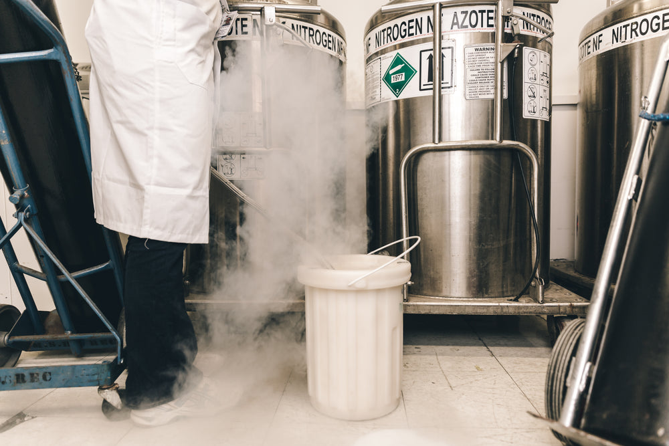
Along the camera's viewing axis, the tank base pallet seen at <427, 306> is 1.69 metres out.
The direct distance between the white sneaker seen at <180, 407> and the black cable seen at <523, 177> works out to 1.24 metres.
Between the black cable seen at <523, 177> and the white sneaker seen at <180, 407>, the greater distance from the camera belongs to the black cable.
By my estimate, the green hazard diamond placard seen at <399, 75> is 1.77 metres from the camera.
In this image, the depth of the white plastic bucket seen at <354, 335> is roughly 1.28 metres.
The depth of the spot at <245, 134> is 1.73 metres.
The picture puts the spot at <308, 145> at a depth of 1.83 metres.
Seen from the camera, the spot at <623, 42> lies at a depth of 1.85 metres.
